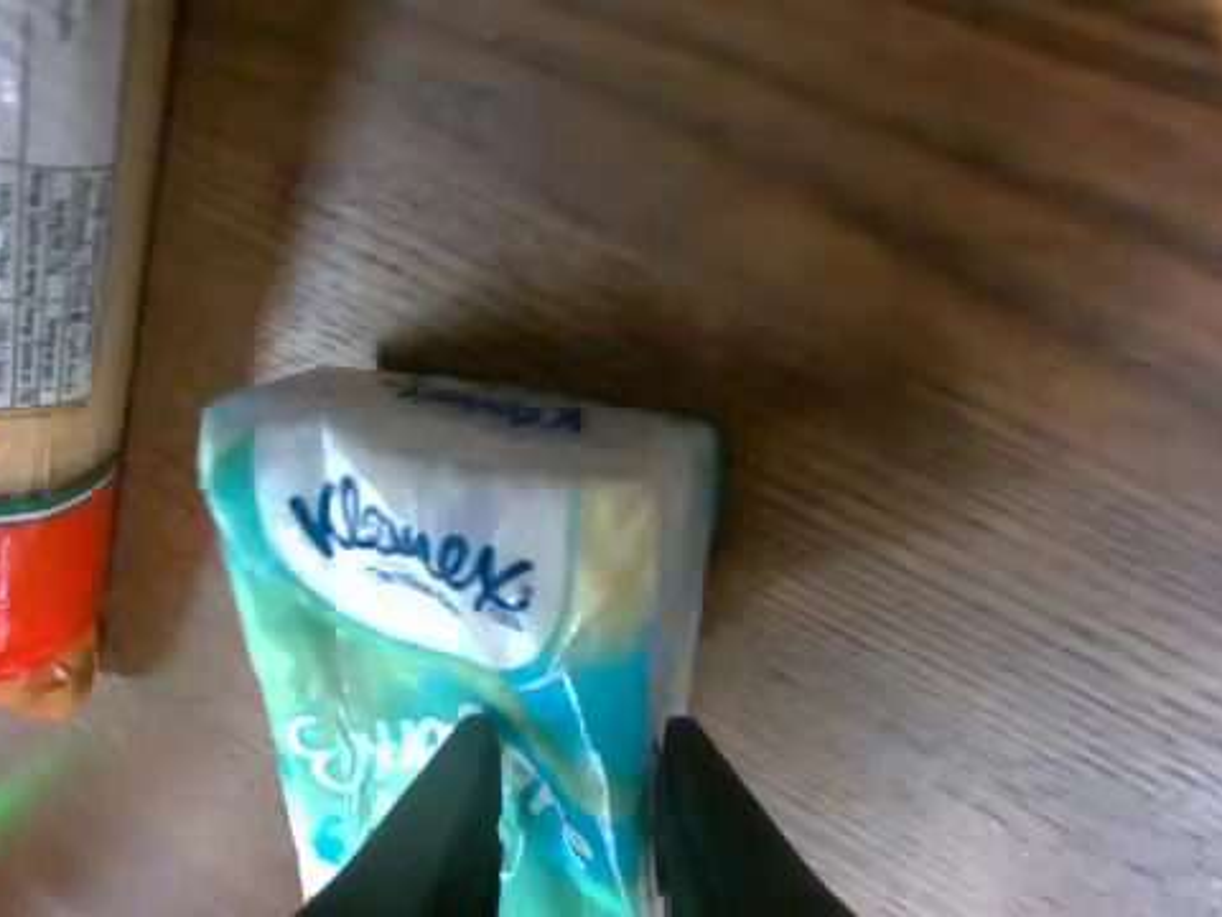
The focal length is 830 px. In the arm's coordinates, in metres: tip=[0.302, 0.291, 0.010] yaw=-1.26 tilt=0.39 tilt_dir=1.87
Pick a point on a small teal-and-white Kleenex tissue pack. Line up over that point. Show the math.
Small teal-and-white Kleenex tissue pack: pixel (464, 523)
Where the gripper would land: (571, 758)
Gap right in the image: about -0.009 m
Gap up in the image: about 0.032 m
Image right, in the arm's axes = (cos(yaw), sin(yaw)) = (cos(-1.26), sin(-1.26)) = (0.306, -0.952)
Image up, in the arm's axes = (-sin(yaw), cos(yaw)) = (0.952, 0.306)
Move = gap right * image right + gap up * image up = -0.009 * (0.306, -0.952) + 0.032 * (0.952, 0.306) = (0.028, 0.018) m
Target = tip + move = (0.302, 0.291) + (0.028, 0.018) = (0.330, 0.309) m
Distance to move = sqrt(0.028^2 + 0.018^2) = 0.033 m
Lined up before moving (within 0.02 m)? 0.033 >= 0.02, so no
